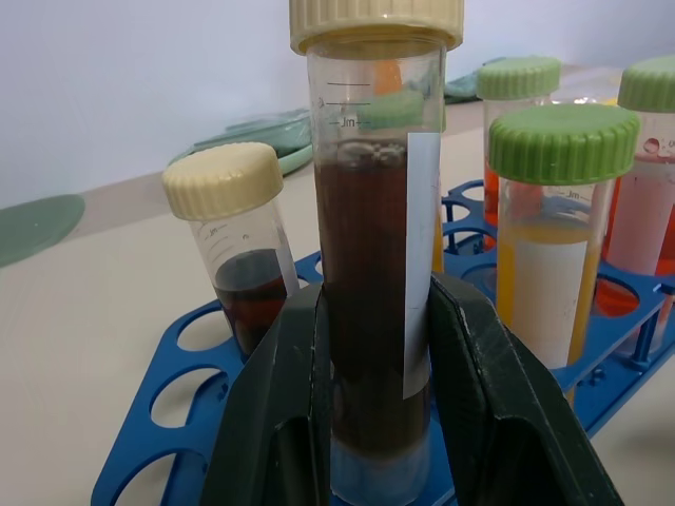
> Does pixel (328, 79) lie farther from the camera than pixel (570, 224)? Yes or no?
no
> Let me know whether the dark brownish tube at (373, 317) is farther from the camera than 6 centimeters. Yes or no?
yes
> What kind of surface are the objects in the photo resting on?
They are resting on a plain, light-coloured tabletop.
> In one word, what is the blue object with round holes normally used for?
Holding
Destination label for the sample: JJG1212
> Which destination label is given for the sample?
The sample's destination label is JJG1212.
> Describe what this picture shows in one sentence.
A black gripper holds a clear, cream-capped tube of dark liquid above a blue rack, with other capped tubes of dark, orange and red liquid nearby.
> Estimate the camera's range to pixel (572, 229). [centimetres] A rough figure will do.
11 centimeters
